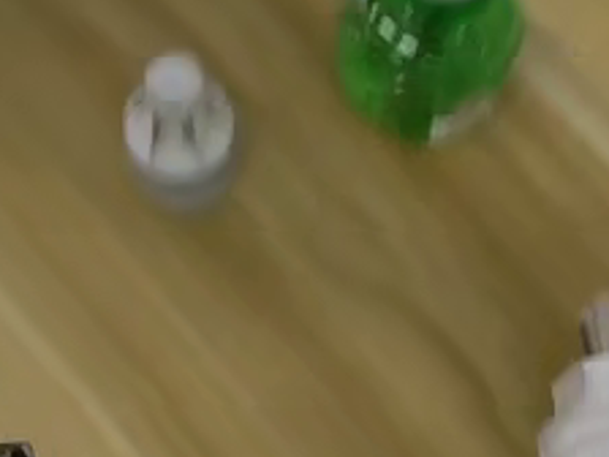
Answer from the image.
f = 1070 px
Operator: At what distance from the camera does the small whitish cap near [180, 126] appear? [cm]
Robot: 24.6
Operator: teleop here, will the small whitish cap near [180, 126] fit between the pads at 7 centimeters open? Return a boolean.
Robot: true
